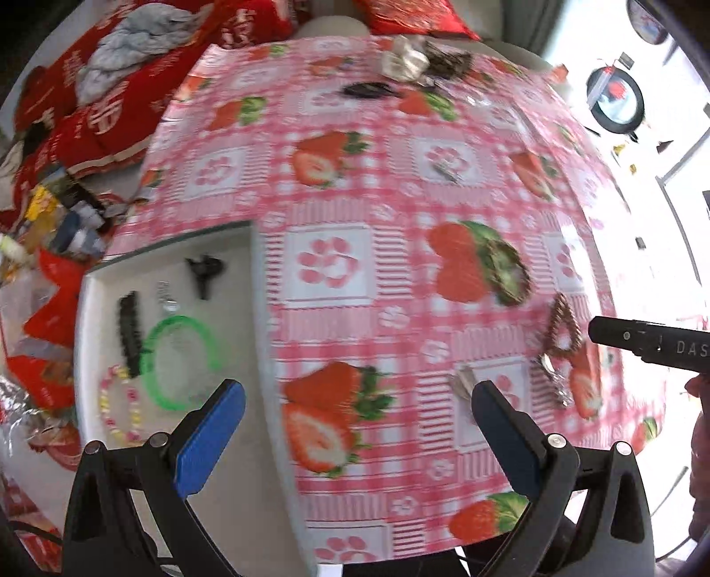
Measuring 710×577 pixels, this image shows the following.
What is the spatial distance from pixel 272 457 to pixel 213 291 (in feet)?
0.451

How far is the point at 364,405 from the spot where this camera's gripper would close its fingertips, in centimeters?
6.9

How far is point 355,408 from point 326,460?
4.6 centimetres

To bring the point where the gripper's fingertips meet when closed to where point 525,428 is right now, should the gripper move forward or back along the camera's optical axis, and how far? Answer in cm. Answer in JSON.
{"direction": "back", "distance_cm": 6.2}

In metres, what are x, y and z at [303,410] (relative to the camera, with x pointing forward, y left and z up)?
(0.185, 0.040, -0.078)

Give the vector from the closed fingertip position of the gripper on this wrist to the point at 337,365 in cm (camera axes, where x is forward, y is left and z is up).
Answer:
(6.4, 1.4, -1.0)

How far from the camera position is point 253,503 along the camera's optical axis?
0.511 feet

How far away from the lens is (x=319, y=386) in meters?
0.190

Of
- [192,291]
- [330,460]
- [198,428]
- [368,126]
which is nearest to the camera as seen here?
[198,428]

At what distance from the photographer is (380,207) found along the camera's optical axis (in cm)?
23.3

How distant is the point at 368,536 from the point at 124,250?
36.9 centimetres

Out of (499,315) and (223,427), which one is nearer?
(223,427)

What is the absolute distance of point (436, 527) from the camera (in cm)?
15.8

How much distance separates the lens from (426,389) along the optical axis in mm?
191

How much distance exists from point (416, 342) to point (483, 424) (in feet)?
0.367

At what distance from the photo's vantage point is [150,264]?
0.198 m

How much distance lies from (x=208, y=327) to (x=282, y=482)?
0.423 ft

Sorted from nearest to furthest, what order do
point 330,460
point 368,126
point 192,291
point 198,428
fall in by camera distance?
point 198,428, point 330,460, point 192,291, point 368,126

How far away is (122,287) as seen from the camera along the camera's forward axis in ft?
0.658

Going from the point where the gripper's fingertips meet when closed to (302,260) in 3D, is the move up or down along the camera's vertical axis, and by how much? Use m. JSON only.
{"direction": "up", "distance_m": 0.070}

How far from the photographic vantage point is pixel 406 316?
20.6 centimetres

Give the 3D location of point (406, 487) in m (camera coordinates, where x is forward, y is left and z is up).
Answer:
(0.171, -0.036, -0.138)

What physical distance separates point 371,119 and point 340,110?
41mm

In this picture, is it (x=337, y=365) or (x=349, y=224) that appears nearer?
(x=337, y=365)

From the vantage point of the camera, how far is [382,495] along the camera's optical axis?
0.169 m

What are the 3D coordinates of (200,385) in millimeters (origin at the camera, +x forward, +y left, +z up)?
(181, 122, -63)
